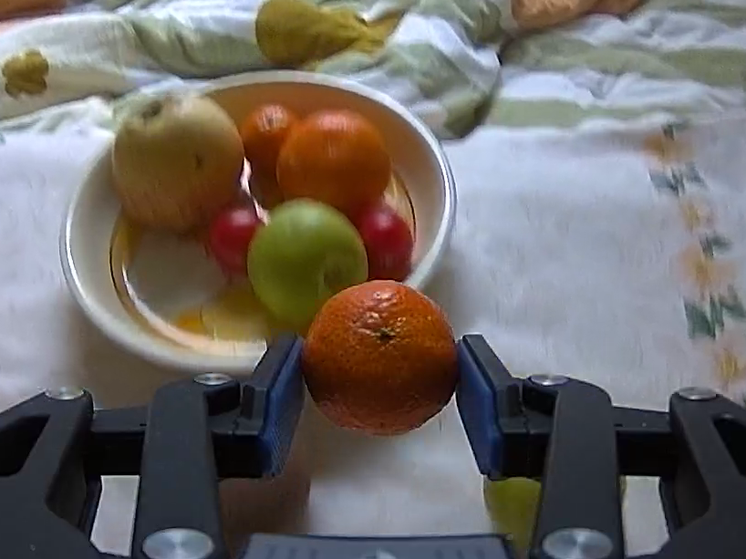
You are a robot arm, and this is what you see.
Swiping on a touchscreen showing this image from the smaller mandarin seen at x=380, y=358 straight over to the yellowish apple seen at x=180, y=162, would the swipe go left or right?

left

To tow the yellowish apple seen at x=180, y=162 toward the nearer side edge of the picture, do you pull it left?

yes

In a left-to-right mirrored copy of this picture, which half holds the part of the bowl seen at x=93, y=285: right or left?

right

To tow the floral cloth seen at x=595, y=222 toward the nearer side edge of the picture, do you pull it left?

no

